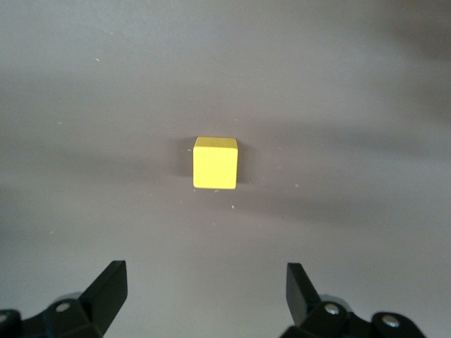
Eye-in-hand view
Query: Does the yellow block seen at 215,154 fit in 2 cm of space side to side? Answer in JSON.
Result: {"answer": false}
Query: Tell me the distance between the camera and the yellow block seen at 215,154. Give it in centimetres. Answer in JSON.
Result: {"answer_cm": 30.9}
